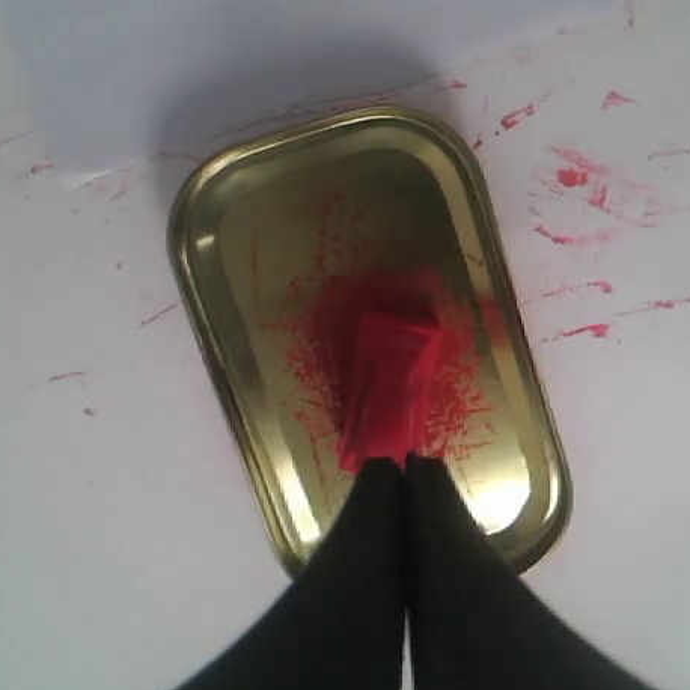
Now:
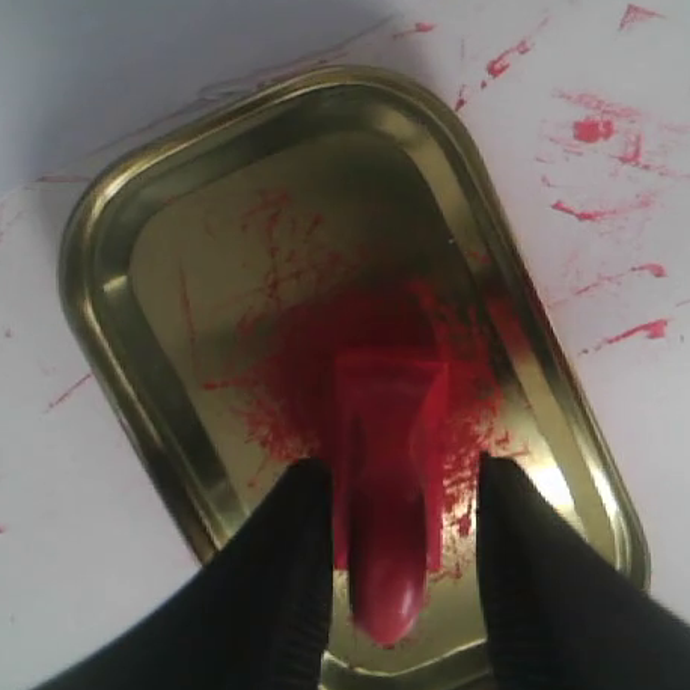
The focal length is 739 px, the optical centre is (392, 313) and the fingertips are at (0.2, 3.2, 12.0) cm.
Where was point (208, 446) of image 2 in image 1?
[256, 370]
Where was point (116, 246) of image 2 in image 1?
[210, 212]
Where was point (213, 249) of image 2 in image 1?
[280, 225]
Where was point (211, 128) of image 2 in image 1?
[291, 137]
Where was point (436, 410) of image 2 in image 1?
[428, 367]
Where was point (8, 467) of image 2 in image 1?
[103, 366]
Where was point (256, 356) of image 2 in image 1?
[301, 308]
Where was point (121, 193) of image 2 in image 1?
[220, 174]
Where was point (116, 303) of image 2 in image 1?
[204, 255]
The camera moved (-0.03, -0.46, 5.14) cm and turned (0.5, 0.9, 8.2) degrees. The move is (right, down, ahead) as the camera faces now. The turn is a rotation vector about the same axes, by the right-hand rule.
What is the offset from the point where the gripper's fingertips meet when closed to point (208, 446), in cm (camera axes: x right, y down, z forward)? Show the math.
Match in image 1: (256, 370)
Lens distortion: small
Without the rotation = (256, 370) rotated by (-0.5, -0.9, -8.2) degrees = (254, 396)
Disparity in y = 396 - 446 = -50 px
Pixels from centre = 396 - 313 = 83 px
Depth = (focal length * move down - pixels from centre * move ahead) / disparity = (739 * (-0.46) - 83 * 5.14) / (-50) = (-339.94 - 426.62) / (-50) = -766.56 / (-50) = 15.3 cm
Right of the camera = (x - centre x) * depth / focal length = (208 - 392) * 15.3 / 739 = -3.8 cm
Down from the camera = (y - centre y) * depth / focal length = (446 - 313) * 15.3 / 739 = 2.8 cm
From the fingertips = (right, down, depth) - fingertips = (-3.8, 2.8, 15.3) - (0.2, 3.2, 12.0) = (-4.0, -0.4, 3.3) cm
Between the fingers? no
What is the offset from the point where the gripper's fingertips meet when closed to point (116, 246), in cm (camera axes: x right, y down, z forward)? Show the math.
Match in image 1: (210, 212)
Lens distortion: small
Without the rotation = (210, 212) rotated by (-0.5, -0.9, -8.2) degrees = (186, 246)
Disparity in x = 186 - 116 = 70 px
Pixels from centre = 186 - 392 = -206 px
Depth = (focal length * move right - pixels from centre * move ahead) / disparity = (739 * (-0.03) - (-206) * 5.14) / 70 = (-22.17 - (-1058.84)) / 70 = 1036.67 / 70 = 14.8 cm
Right of the camera = (x - centre x) * depth / focal length = (116 - 392) * 14.8 / 739 = -5.5 cm
Down from the camera = (y - centre y) * depth / focal length = (246 - 313) * 14.8 / 739 = -1.3 cm
From the fingertips = (right, down, depth) - fingertips = (-5.5, -1.3, 14.8) - (0.2, 3.2, 12.0) = (-5.7, -4.5, 2.8) cm
Between the fingers? no
